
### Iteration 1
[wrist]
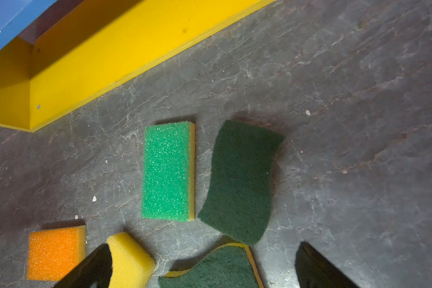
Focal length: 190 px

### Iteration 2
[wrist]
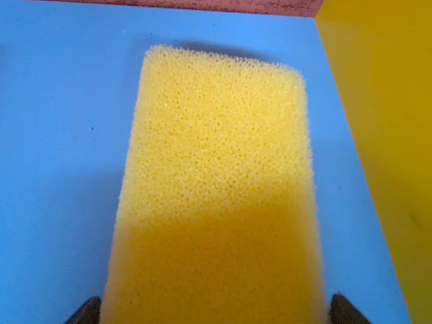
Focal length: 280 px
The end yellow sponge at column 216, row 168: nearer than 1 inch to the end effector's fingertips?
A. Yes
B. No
B
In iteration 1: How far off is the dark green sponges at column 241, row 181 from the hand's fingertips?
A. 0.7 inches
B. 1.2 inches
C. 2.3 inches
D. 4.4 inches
D
